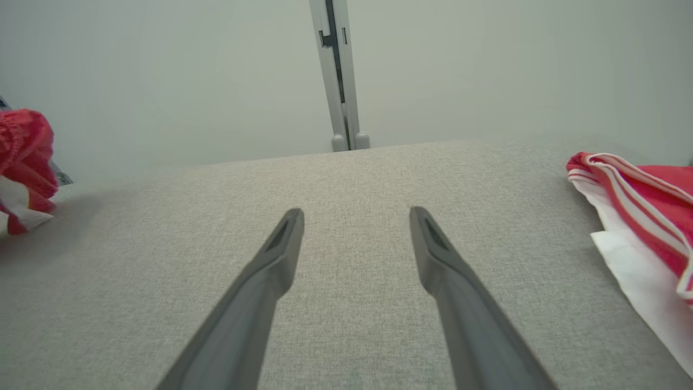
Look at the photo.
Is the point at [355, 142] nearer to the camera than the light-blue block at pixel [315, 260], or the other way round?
light-blue block not visible
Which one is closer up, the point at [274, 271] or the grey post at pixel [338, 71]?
point at [274, 271]
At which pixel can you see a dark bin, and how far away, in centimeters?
no dark bin visible
